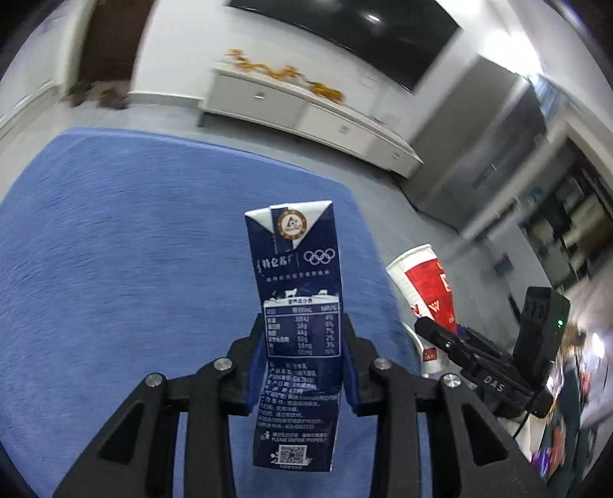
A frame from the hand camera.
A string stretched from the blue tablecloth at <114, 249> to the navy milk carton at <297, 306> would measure 21.0cm.
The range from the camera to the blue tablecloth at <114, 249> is 18.3cm.
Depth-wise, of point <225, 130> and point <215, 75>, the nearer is point <215, 75>.
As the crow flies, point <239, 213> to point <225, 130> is 130.2cm.
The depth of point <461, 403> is 5.2cm.
